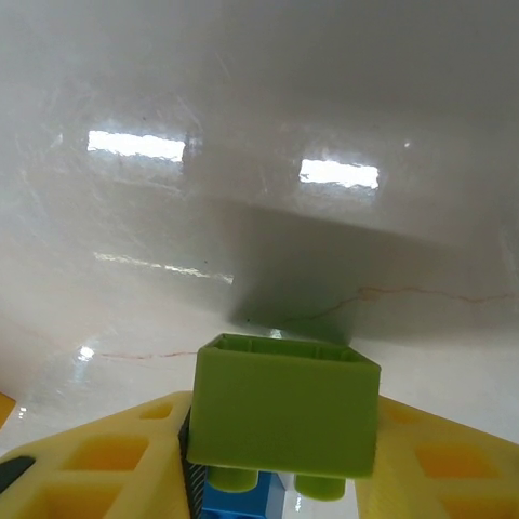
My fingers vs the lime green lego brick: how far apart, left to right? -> Right 1 mm
